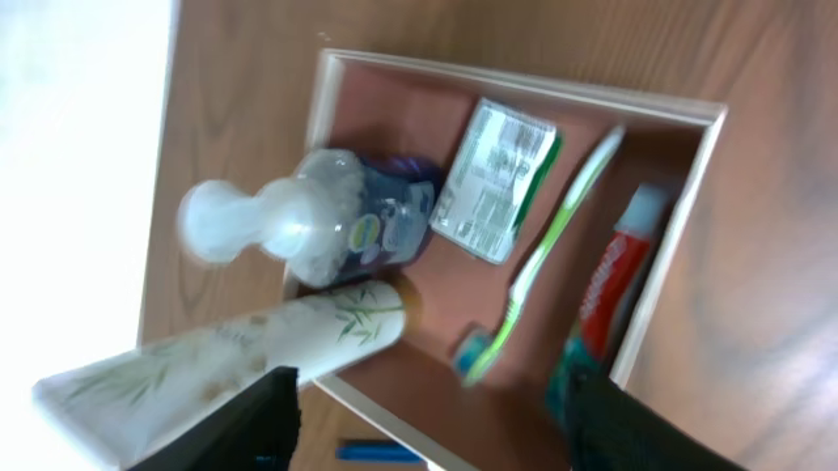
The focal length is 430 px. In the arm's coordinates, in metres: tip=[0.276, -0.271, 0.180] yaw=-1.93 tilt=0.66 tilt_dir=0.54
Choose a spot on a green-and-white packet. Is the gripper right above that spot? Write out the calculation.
Green-and-white packet: pixel (495, 179)
Where the gripper would land: (585, 276)
Error right in the picture ~ -0.047 m
Error up in the picture ~ 0.058 m
Picture right, in the arm's axes = (cos(yaw), sin(yaw)) = (cos(-1.93), sin(-1.93)) = (-0.352, -0.936)
Picture up, in the arm's axes = (-sin(yaw), cos(yaw)) = (0.936, -0.352)
Move = error right * picture right + error up * picture up = -0.047 * (-0.352, -0.936) + 0.058 * (0.936, -0.352) = (0.071, 0.024) m
New position = tip + move = (0.276, -0.271) + (0.071, 0.024) = (0.347, -0.247) m
Length of the move = sqrt(0.071**2 + 0.024**2) = 0.075 m
Lined up (within 0.02 m)? 0.075 >= 0.02, so no
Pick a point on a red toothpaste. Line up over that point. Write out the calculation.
Red toothpaste: pixel (617, 281)
Where the gripper would land: (585, 276)
Error right in the picture ~ 0.021 m
Error up in the picture ~ 0.003 m
Picture right, in the arm's axes = (cos(yaw), sin(yaw)) = (cos(-1.93), sin(-1.93)) = (-0.352, -0.936)
Picture up, in the arm's axes = (-sin(yaw), cos(yaw)) = (0.936, -0.352)
Move = error right * picture right + error up * picture up = 0.021 * (-0.352, -0.936) + 0.003 * (0.936, -0.352) = (-0.005, -0.021) m
New position = tip + move = (0.276, -0.271) + (-0.005, -0.021) = (0.271, -0.292) m
Length of the move = sqrt((-0.005)**2 + (-0.021)**2) = 0.022 m
Already lined up (within 0.02 m)? 0.022 >= 0.02, so no
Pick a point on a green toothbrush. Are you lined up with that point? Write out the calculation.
Green toothbrush: pixel (541, 254)
Where the gripper would land: (585, 276)
Error right in the picture ~ -0.023 m
Error up in the picture ~ 0.013 m
Picture right, in the arm's axes = (cos(yaw), sin(yaw)) = (cos(-1.93), sin(-1.93)) = (-0.352, -0.936)
Picture up, in the arm's axes = (-sin(yaw), cos(yaw)) = (0.936, -0.352)
Move = error right * picture right + error up * picture up = -0.023 * (-0.352, -0.936) + 0.013 * (0.936, -0.352) = (0.020, 0.017) m
New position = tip + move = (0.276, -0.271) + (0.020, 0.017) = (0.296, -0.254) m
Length of the move = sqrt(0.020**2 + 0.017**2) = 0.026 m
Lined up (within 0.02 m)? 0.026 >= 0.02, so no
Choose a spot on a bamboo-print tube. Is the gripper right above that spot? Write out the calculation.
Bamboo-print tube: pixel (237, 365)
Where the gripper would land: (585, 276)
Error right in the picture ~ -0.119 m
Error up in the picture ~ -0.031 m
Picture right, in the arm's axes = (cos(yaw), sin(yaw)) = (cos(-1.93), sin(-1.93)) = (-0.352, -0.936)
Picture up, in the arm's axes = (-sin(yaw), cos(yaw)) = (0.936, -0.352)
Move = error right * picture right + error up * picture up = -0.119 * (-0.352, -0.936) + (-0.031) * (0.936, -0.352) = (0.013, 0.122) m
New position = tip + move = (0.276, -0.271) + (0.013, 0.122) = (0.289, -0.149) m
Length of the move = sqrt(0.013**2 + 0.122**2) = 0.123 m
Lined up (within 0.02 m)? 0.123 >= 0.02, so no
